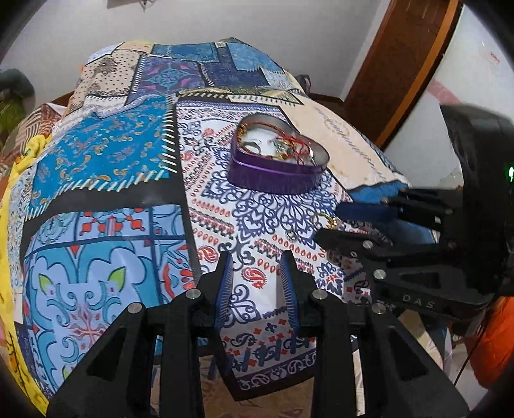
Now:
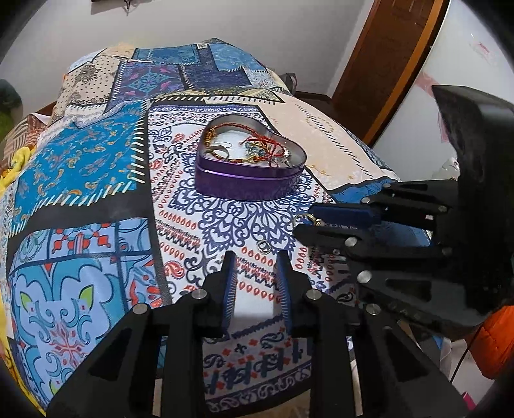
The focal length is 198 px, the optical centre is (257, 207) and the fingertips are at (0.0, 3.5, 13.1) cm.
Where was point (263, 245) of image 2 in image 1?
[291, 233]
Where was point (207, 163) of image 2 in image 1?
[242, 157]
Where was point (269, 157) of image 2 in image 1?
[296, 155]
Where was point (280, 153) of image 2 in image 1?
[306, 152]
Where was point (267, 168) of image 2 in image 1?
[295, 165]
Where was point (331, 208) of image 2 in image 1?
[349, 206]
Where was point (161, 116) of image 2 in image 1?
[189, 110]
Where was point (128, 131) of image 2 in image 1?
[155, 123]
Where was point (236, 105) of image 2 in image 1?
[259, 105]
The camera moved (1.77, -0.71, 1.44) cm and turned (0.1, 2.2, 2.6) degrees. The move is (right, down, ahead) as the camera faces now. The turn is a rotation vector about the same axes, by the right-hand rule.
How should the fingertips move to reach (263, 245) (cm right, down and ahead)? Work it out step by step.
In image 1: (291, 233)
Lens distortion: too large to triangulate
Estimated depth ≈ 14.4 cm
Right of the camera = (x - centre x) · depth / focal length = (263 - 257) · 14.4 / 198 = 0.4 cm
Down from the camera = (y - centre y) · depth / focal length = (245 - 207) · 14.4 / 198 = 2.8 cm
From the fingertips = (right, down, depth) - fingertips = (0.4, 2.8, 14.4) - (0.0, 3.5, 13.1) = (0.4, -0.7, 1.3) cm
Is that point where the fingertips would close? maybe
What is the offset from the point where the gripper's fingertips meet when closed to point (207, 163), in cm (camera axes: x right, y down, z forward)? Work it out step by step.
In image 1: (242, 157)
Lens distortion: too large to triangulate
Estimated depth ≈ 13.7 cm
Right of the camera ≈ -3.6 cm
Down from the camera ≈ -3.1 cm
From the fingertips = (right, down, depth) - fingertips = (-3.6, -3.1, 13.7) - (0.0, 3.5, 13.1) = (-3.6, -6.6, 0.6) cm
Is that point where the fingertips would close? no
